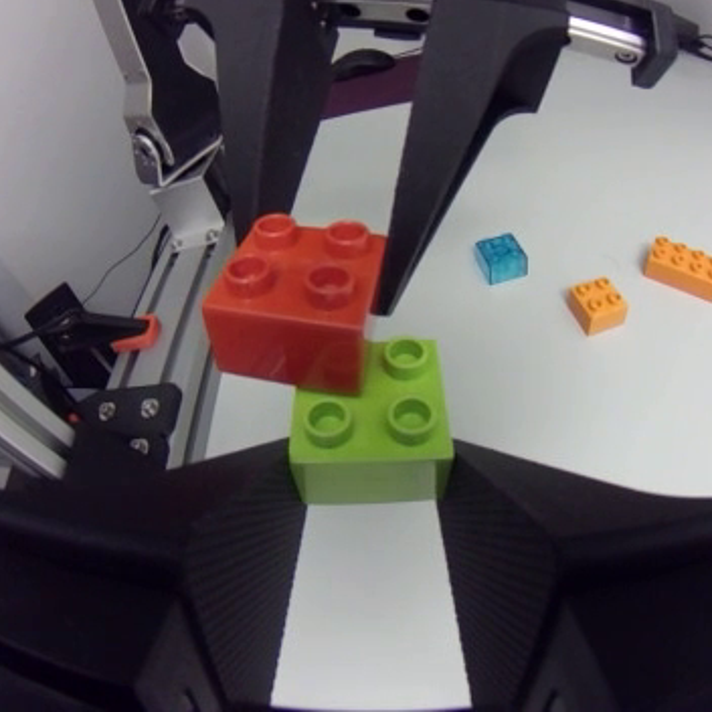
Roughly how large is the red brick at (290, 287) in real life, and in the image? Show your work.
Physical span: about 3.5 cm
Opposite edges: (273, 382), (302, 227)
Apparent span = sqrt((302 - 273)^2 + (382 - 227)^2) = 158 px
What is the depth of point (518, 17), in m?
0.081
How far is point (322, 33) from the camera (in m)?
0.118
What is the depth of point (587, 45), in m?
0.101
